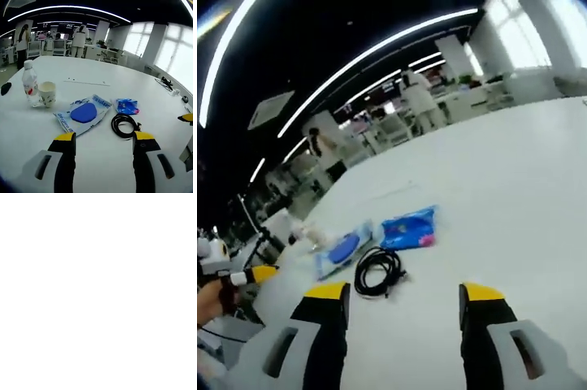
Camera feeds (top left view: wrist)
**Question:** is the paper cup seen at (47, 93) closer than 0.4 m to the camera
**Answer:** Yes

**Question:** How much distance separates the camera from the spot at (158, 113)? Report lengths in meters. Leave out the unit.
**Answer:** 0.421

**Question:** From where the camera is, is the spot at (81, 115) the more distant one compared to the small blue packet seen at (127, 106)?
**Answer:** No

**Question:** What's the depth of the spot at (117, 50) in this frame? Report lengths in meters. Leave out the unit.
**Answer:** 3.010

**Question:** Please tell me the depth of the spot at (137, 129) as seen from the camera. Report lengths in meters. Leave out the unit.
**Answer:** 0.285

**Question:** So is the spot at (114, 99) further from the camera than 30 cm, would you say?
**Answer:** Yes

